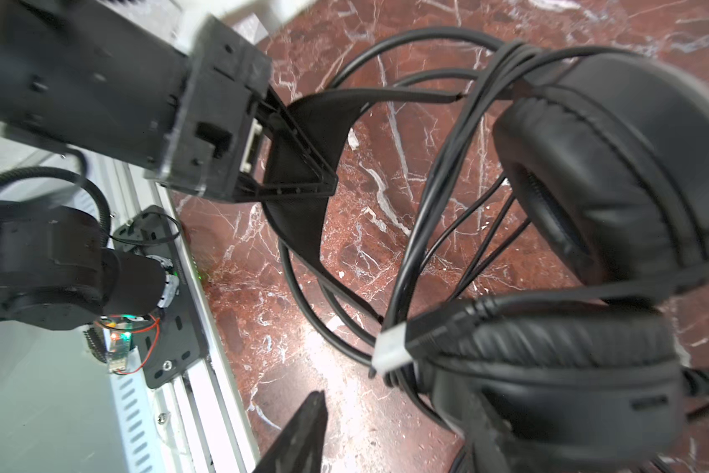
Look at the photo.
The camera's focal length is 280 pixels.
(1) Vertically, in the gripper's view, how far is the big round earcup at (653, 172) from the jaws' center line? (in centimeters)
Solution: 6.9 centimeters up.
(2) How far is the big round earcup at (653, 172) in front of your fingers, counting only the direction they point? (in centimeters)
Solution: 1.4 centimeters.
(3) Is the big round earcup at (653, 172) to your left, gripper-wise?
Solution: No.
